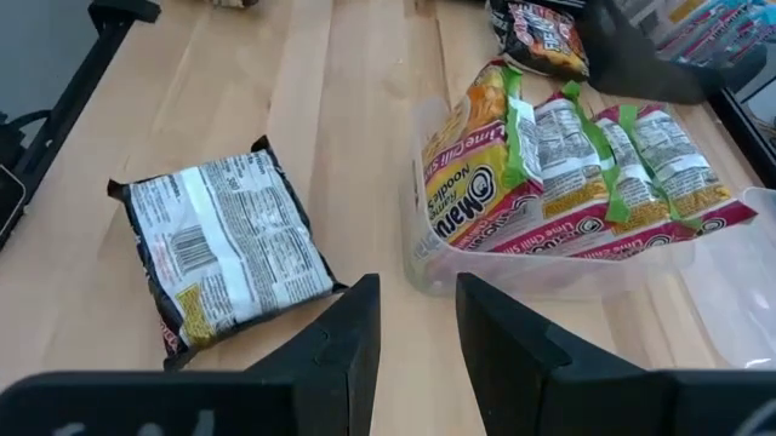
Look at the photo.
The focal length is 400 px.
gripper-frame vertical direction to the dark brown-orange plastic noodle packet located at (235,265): down
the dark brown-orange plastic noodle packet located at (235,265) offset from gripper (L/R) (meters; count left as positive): 0.103
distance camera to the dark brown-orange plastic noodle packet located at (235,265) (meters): 0.240
